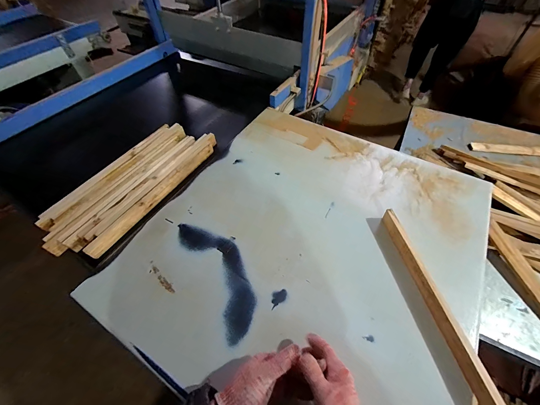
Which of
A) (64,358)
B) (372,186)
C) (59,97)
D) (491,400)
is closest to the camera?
(491,400)

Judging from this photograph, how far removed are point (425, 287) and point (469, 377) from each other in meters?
0.167

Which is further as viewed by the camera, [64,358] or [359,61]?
[359,61]

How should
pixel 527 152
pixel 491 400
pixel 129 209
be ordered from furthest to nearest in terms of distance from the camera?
pixel 527 152 > pixel 129 209 > pixel 491 400

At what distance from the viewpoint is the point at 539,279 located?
2.557ft

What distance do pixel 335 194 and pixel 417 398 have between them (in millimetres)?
495

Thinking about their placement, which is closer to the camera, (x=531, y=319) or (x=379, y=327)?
(x=379, y=327)

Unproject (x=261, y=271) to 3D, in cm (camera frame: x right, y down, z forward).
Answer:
(-2.3, 17.4, 60.2)

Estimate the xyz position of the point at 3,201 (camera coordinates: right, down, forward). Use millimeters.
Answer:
(-1995, -10, 1778)

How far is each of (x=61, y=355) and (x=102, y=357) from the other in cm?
19.8

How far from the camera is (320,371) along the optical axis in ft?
1.281

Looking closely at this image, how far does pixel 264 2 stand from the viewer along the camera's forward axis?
1.808 m

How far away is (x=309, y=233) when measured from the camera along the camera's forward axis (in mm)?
653

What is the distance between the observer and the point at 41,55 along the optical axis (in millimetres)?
1486

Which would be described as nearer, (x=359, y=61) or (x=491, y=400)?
(x=491, y=400)

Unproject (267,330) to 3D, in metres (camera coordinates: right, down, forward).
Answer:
(-0.007, 0.282, 0.522)

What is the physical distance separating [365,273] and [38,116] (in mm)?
1394

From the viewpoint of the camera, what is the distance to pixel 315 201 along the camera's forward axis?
71.6 centimetres

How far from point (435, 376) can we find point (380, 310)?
138 mm

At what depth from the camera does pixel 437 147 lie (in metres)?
1.236

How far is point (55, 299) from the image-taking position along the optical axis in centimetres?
160.3

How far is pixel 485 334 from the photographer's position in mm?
732

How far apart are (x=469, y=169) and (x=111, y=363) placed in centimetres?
210.7
